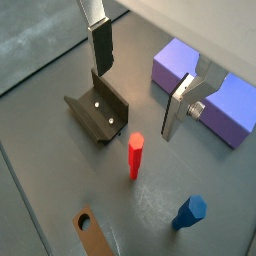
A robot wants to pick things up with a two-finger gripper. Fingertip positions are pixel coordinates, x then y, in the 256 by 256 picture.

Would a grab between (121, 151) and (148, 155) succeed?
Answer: Yes

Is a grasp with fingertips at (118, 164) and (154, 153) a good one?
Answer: Yes

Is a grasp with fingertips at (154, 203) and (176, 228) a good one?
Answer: No

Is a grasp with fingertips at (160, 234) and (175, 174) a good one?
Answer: No

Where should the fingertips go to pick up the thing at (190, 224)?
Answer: [[179, 194], [200, 234]]

